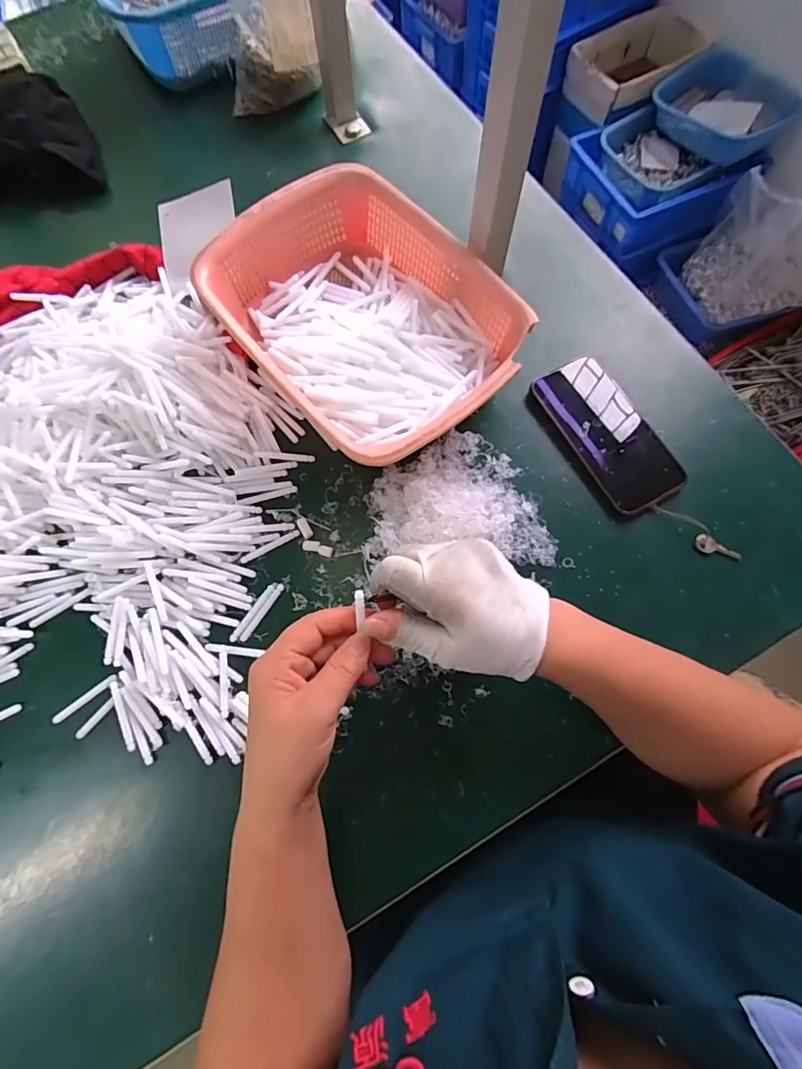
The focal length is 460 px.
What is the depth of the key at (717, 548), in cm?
41.2
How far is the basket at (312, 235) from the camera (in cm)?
44.8
